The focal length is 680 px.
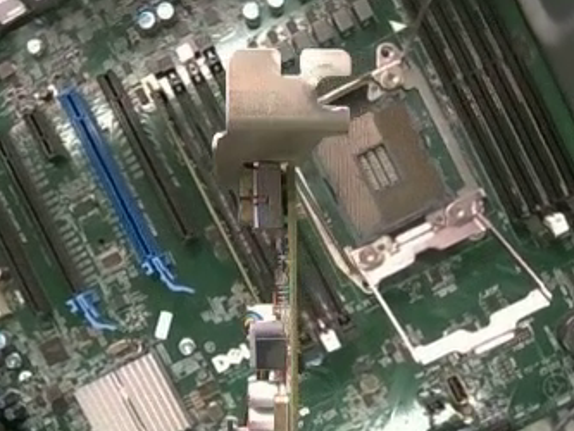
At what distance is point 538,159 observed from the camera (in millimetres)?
334

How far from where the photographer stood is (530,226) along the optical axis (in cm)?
31.7

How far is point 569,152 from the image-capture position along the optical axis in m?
0.34

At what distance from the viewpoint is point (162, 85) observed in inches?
12.96

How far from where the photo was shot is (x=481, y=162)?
33.6cm

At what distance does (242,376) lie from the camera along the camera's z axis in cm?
32.9

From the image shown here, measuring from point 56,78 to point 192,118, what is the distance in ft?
0.24

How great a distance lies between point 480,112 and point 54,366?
0.793 ft

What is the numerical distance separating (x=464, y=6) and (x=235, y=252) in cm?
15.8

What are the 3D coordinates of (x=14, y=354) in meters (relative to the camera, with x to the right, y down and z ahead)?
(-0.137, 0.070, 0.326)

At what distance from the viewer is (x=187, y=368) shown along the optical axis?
32.8 centimetres

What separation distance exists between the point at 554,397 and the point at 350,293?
110mm

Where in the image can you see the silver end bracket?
[278, 102]

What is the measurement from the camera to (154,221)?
0.33 meters

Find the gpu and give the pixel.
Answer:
(292, 274)

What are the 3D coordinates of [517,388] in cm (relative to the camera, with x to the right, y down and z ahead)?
(11.2, 8.4, 33.2)
